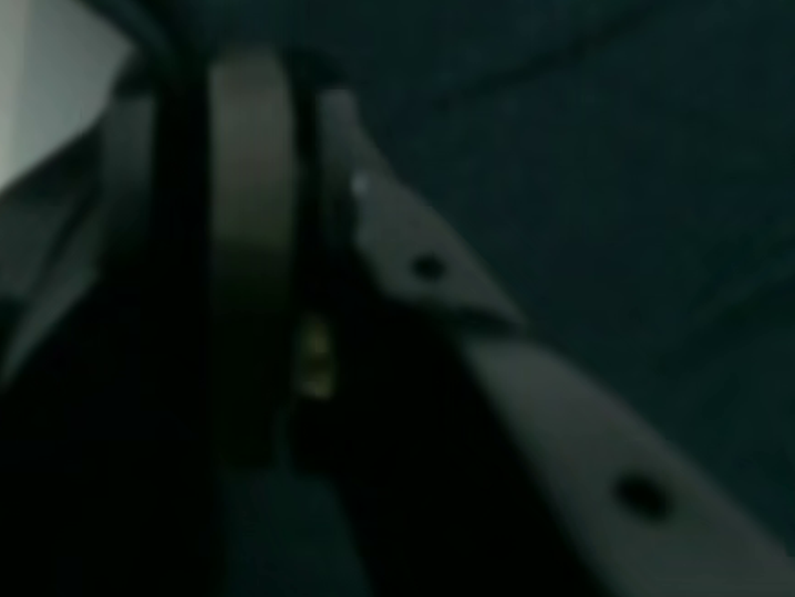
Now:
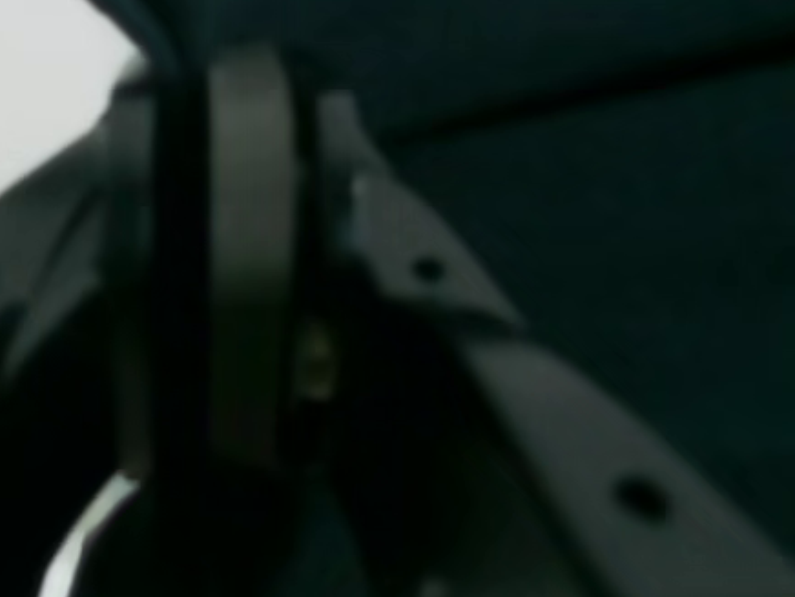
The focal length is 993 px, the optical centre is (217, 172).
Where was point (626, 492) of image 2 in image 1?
on the gripper
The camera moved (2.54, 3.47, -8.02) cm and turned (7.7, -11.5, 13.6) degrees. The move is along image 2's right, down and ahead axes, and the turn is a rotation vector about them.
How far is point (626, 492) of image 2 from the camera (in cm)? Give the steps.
Same point in image 1: it moves with the camera, so can't triangulate
Depth ≈ 6.4 cm
